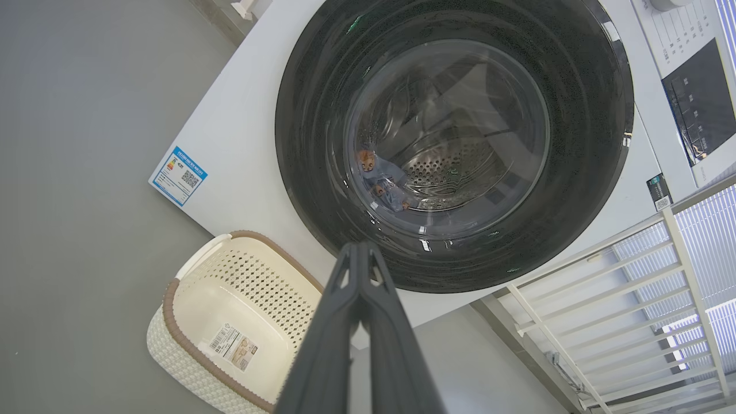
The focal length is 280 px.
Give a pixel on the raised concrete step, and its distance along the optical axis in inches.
not in view
